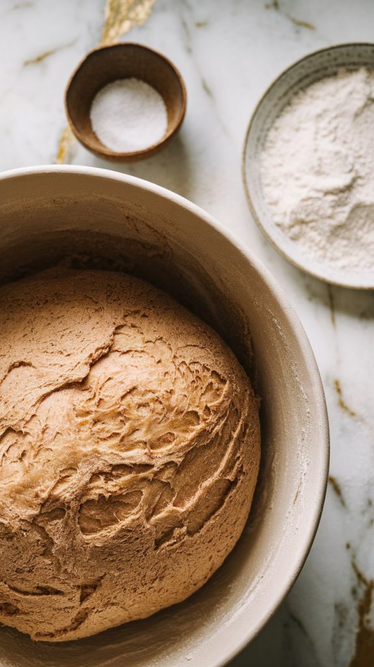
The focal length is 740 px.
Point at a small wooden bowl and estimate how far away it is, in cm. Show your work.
Pixel: (113, 71)
Opposite edges: (66, 110), (179, 75)
Apparent size = √((179 - 66)² + (110 - 75)²) = 118 px
True size ≈ 6.9 cm
Distance from the camera = focal length · true size / apparent size = 740 · 6.9 / 118 = 43.3 cm
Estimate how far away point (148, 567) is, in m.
0.345
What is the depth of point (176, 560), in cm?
34.8
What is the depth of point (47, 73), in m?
0.446
